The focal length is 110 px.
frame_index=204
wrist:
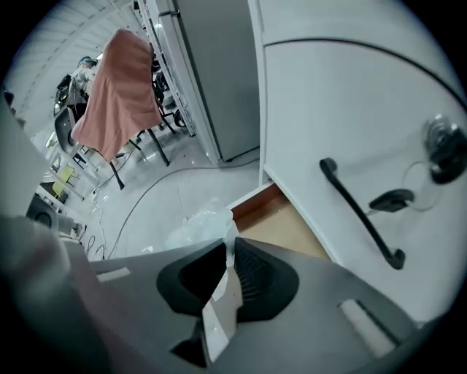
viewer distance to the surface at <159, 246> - 42.3 cm
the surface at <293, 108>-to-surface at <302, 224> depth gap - 19.4 cm
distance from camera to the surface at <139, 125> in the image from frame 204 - 51.3 cm
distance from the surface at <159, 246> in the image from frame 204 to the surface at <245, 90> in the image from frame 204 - 79.6 cm
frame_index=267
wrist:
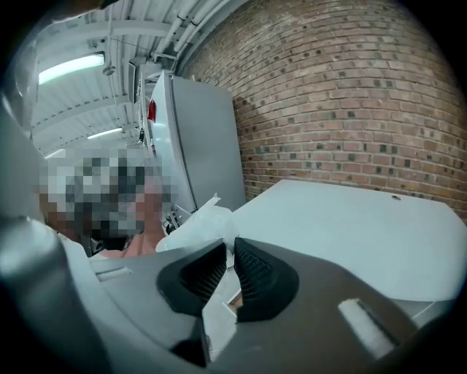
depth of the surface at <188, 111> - 55.5 cm
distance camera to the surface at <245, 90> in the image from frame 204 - 38.2 cm
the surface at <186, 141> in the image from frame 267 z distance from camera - 57.9 cm
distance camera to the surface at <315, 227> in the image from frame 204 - 13.3 cm
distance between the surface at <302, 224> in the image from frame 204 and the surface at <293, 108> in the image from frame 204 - 30.7 cm
